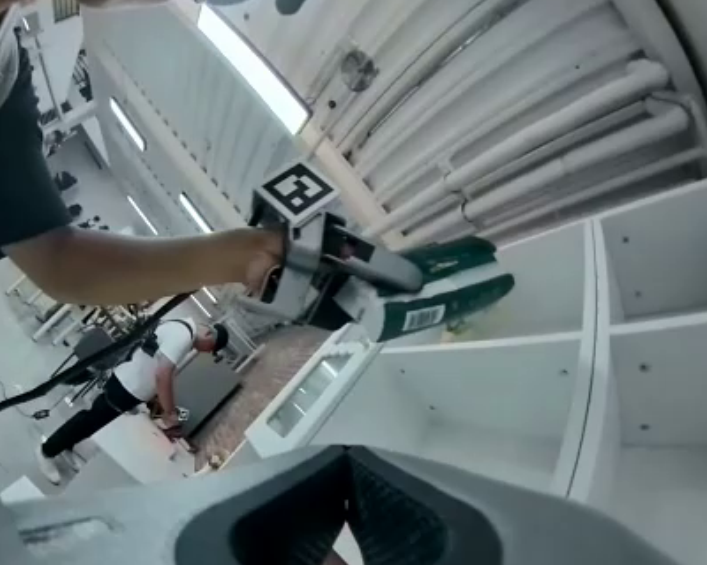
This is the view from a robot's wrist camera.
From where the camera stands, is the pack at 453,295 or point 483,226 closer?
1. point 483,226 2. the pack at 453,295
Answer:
2.
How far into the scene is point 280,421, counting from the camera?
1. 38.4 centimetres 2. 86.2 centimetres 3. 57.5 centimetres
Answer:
3.
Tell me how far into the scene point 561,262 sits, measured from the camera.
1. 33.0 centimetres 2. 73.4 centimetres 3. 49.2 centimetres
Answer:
3.
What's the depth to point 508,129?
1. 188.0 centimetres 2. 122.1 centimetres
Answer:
2.
